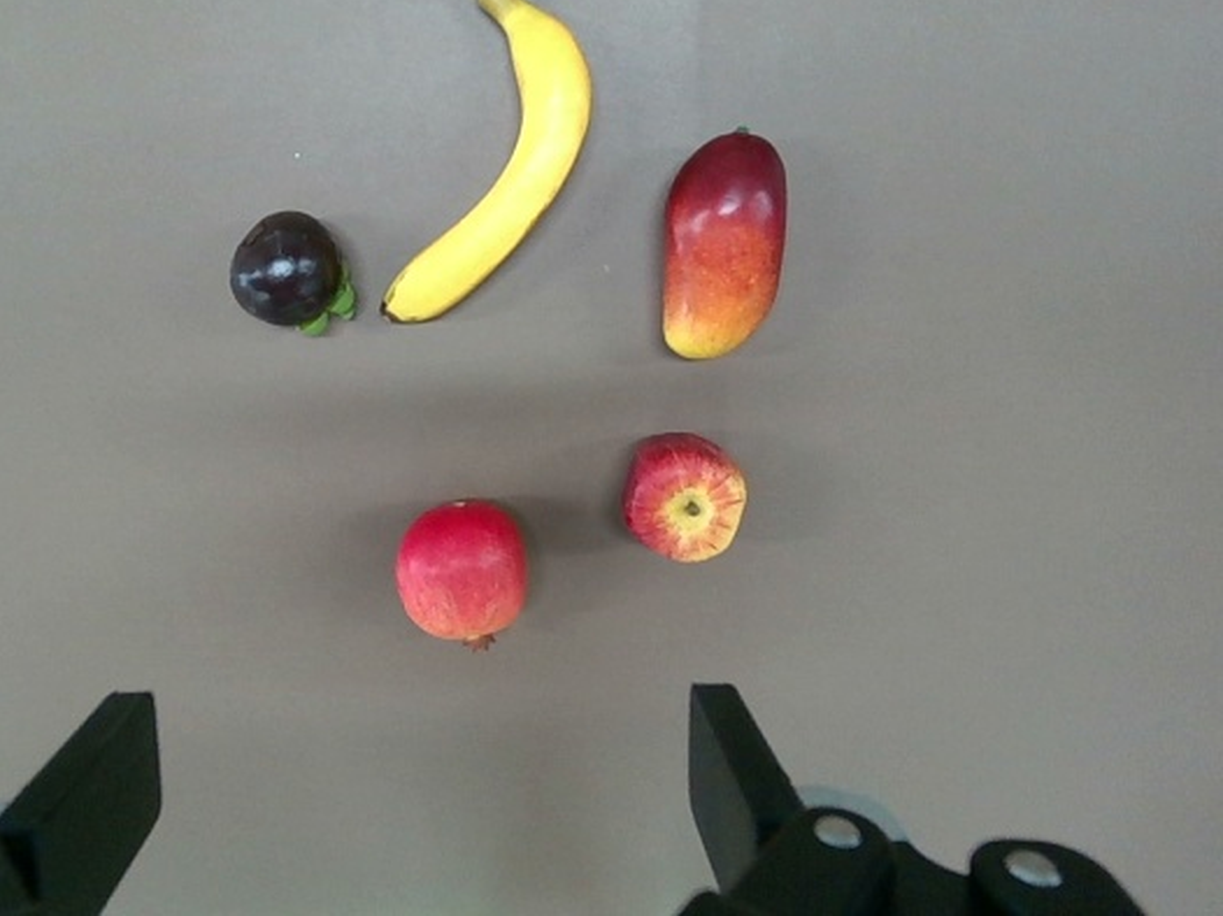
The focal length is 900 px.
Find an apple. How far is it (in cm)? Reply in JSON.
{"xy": [689, 487], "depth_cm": 48.1}
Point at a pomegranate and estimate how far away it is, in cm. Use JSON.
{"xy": [461, 556], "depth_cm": 49.7}
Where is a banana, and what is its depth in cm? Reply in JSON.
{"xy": [554, 80], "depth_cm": 46.7}
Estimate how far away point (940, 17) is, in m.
0.483
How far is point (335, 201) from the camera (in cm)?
51.6
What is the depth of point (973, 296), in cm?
51.3
